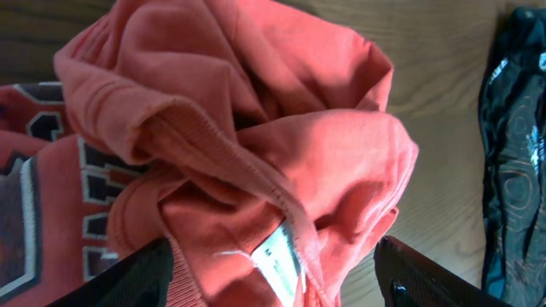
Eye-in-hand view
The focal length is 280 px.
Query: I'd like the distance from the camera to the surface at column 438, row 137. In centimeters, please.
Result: 33.7
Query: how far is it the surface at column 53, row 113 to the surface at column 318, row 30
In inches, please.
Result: 5.7
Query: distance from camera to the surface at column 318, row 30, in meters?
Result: 0.164
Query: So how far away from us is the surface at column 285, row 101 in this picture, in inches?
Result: 6.0
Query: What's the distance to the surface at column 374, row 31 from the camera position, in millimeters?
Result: 261
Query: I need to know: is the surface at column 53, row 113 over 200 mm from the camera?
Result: nope
